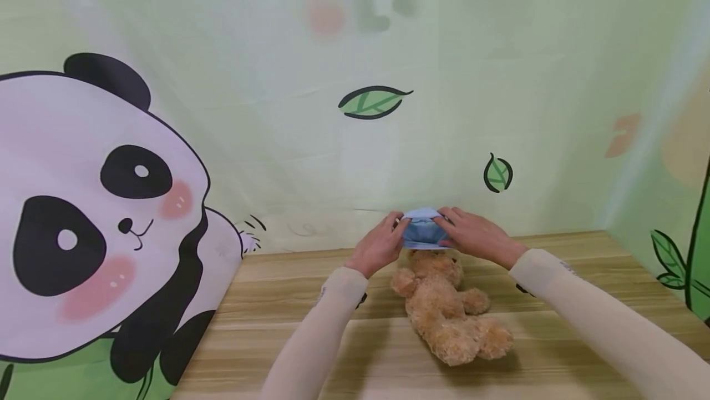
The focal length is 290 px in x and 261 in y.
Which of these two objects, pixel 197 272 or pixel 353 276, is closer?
pixel 353 276

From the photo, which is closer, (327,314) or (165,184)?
(327,314)

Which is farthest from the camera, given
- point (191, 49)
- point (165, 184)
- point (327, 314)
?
point (165, 184)

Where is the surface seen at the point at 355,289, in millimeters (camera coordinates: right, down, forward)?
(-7, 162, 470)

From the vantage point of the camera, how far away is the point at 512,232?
0.763 meters

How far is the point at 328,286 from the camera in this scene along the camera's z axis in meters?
0.487

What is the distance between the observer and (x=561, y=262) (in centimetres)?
43.0

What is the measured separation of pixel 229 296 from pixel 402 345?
1.501ft

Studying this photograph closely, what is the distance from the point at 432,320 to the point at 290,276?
0.421m

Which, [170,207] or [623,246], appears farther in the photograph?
[623,246]

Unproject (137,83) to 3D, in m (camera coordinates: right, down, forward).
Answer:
(-0.397, -0.231, 0.512)

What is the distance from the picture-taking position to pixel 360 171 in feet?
2.116

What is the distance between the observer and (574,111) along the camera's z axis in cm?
54.7

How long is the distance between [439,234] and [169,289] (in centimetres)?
57.5

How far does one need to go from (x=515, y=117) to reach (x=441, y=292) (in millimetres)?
408

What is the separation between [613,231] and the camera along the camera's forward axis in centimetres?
71.8

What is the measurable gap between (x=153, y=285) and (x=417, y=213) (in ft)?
1.679

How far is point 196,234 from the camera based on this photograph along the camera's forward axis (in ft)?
2.180

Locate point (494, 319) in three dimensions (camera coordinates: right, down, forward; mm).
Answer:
(226, 223, 481)

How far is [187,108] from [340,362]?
617 millimetres

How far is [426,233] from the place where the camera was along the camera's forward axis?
66.2 cm

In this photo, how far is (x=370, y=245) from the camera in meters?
0.549

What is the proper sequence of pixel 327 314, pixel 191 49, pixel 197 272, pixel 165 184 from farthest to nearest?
pixel 197 272 > pixel 165 184 > pixel 191 49 > pixel 327 314
